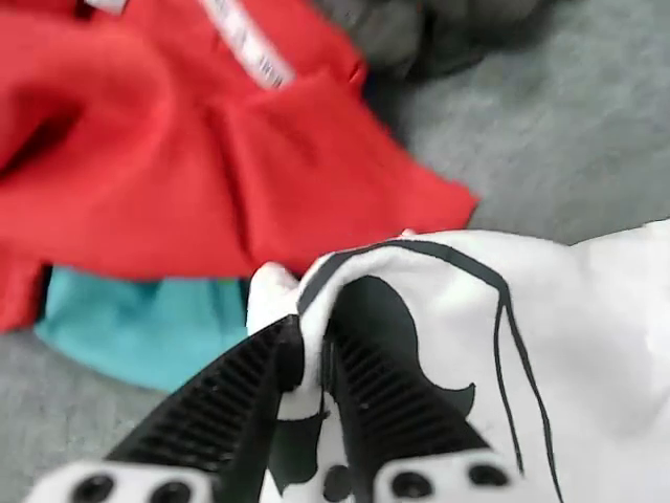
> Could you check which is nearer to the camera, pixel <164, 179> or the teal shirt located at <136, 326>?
Pixel <164, 179>.
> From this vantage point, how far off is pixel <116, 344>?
0.206 metres.
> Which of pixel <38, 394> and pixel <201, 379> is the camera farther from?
Pixel <38, 394>.
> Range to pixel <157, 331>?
0.209 metres.
